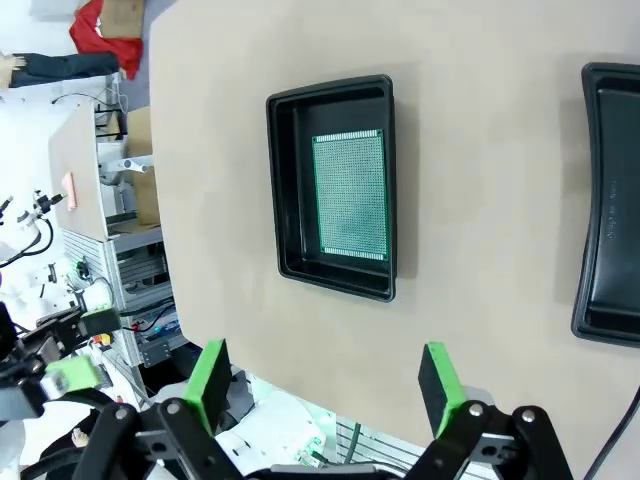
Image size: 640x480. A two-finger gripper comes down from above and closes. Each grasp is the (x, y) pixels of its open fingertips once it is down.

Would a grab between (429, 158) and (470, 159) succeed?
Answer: No

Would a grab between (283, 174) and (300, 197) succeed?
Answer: No

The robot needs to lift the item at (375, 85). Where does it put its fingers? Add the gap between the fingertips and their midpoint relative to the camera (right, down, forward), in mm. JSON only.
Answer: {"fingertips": [[383, 178], [420, 178]], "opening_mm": 35, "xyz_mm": [69, -59, 292]}

